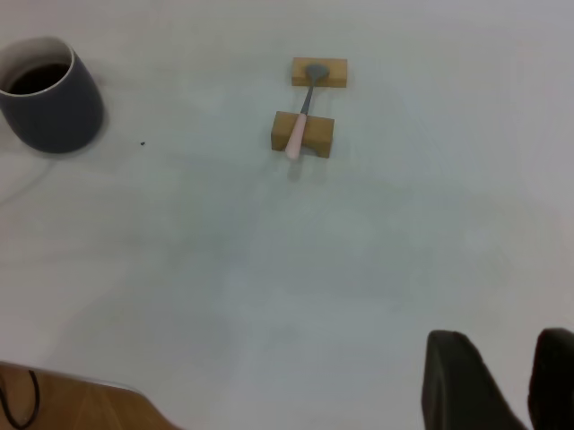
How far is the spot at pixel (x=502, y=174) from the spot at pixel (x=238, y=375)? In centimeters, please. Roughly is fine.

It's about 32 cm.

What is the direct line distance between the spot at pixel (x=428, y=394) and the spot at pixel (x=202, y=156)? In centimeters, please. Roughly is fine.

I'd say 46 cm.

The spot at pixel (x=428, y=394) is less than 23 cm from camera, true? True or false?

true

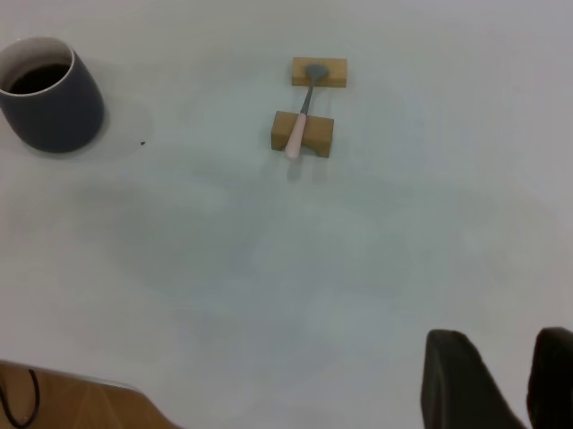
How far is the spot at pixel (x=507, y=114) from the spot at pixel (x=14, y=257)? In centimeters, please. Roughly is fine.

It's about 51 cm.

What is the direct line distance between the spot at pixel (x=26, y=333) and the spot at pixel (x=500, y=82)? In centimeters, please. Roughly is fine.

I'd say 53 cm.

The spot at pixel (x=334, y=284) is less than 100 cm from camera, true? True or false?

true

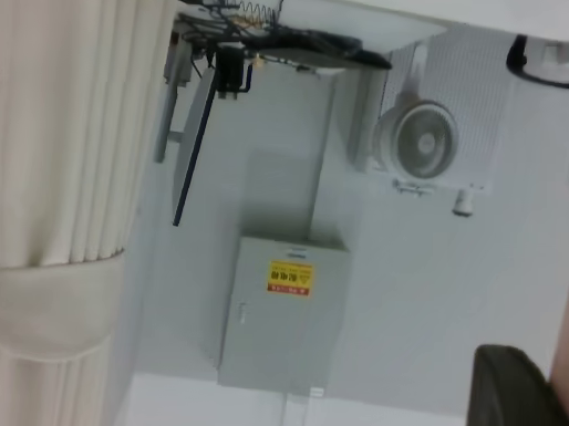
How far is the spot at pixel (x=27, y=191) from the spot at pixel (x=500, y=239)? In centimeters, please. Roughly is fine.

It's about 264 cm.

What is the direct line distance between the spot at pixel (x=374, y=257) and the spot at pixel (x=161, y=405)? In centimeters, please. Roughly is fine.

I'd say 120 cm.

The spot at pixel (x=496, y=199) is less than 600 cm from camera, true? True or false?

true

